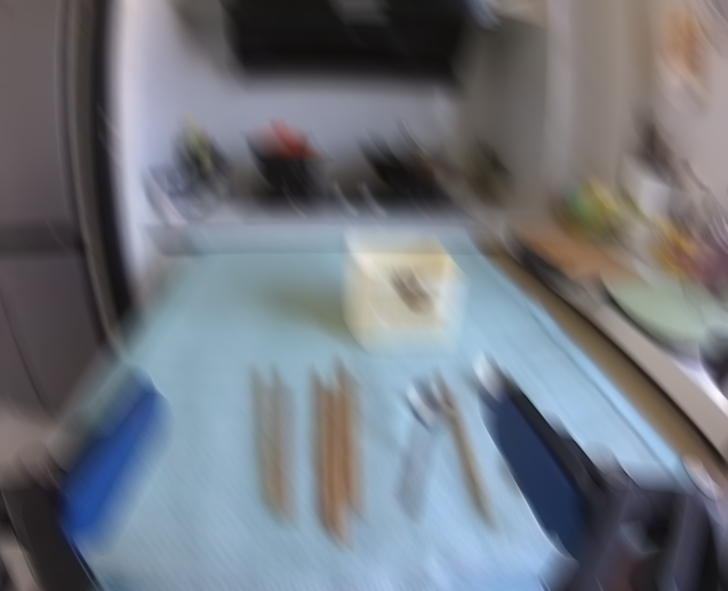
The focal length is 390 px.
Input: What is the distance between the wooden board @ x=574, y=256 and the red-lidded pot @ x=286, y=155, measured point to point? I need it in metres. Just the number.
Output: 0.891
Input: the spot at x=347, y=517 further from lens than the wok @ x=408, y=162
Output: No.
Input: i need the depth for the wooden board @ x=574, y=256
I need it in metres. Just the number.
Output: 0.821
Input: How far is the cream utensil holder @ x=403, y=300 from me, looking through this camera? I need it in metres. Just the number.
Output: 0.585
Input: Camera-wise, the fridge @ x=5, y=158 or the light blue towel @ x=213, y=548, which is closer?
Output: light blue towel
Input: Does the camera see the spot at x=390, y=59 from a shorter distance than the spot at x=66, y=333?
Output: No.
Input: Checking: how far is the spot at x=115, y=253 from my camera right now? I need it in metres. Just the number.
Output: 0.908
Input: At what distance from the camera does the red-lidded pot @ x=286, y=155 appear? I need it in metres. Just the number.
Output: 1.160
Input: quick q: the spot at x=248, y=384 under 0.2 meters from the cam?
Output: No.
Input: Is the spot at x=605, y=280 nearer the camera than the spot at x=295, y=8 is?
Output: Yes.
